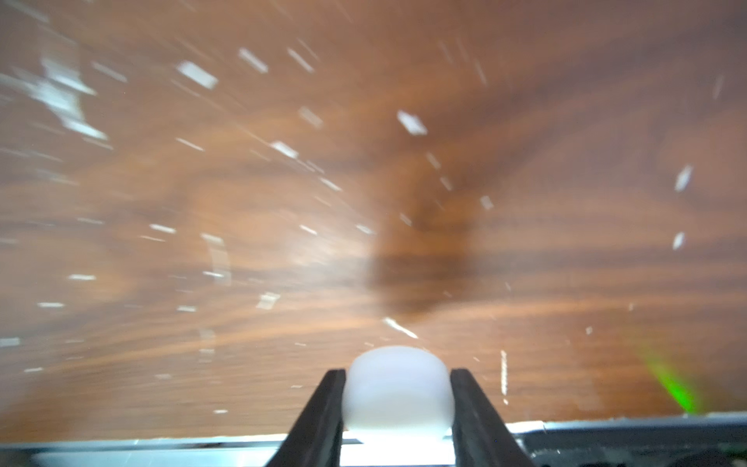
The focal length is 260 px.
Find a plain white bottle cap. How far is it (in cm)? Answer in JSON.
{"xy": [398, 397], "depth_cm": 8.0}
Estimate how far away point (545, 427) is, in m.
0.150
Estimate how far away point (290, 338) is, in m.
0.141
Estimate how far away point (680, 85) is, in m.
0.085
